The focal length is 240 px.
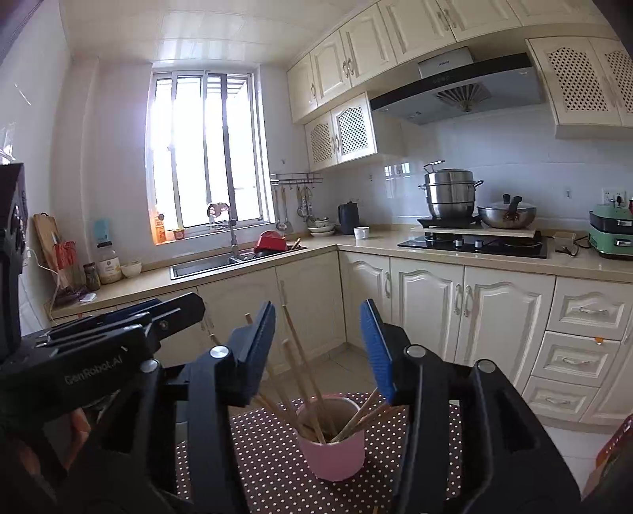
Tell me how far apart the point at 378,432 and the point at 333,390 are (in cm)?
106.7

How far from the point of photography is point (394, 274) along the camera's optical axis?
112.4 cm

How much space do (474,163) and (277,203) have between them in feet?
4.63

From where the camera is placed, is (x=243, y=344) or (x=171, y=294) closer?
(x=243, y=344)

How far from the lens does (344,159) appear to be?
5.384 ft

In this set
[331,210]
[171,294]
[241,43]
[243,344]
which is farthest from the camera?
[331,210]

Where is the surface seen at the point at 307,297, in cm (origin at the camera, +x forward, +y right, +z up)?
(134.2, -5.6, -28.8)

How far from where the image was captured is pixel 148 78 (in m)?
1.14

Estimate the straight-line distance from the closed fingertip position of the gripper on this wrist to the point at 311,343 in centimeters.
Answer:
135.8

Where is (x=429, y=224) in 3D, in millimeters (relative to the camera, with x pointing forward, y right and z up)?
(1110, 549, 102)

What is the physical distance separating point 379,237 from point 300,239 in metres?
0.62

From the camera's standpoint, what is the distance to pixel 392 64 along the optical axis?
41.02 inches

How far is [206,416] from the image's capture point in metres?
0.05

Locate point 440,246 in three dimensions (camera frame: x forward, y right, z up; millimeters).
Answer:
(1010, 557, -4)

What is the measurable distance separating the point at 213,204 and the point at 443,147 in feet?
4.91

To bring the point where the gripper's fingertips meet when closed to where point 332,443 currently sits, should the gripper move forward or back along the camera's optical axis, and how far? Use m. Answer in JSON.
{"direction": "forward", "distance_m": 0.054}

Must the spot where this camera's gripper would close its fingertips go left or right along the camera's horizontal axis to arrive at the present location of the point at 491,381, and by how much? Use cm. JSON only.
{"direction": "right", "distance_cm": 5.5}

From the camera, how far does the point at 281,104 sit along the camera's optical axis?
1.83 meters

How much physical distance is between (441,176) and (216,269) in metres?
1.19

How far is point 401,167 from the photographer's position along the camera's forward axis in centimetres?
160.0

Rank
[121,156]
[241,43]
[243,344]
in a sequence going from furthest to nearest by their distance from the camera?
[241,43], [121,156], [243,344]

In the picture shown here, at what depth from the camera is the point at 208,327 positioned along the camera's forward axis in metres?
1.03

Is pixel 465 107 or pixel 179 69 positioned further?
pixel 179 69

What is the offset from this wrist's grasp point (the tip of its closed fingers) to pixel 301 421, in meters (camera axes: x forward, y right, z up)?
(0.091, -0.020, -0.159)

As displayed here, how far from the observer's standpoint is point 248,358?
0.251 feet

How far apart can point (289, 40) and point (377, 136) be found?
42.04 inches

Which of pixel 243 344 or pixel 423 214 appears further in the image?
pixel 423 214
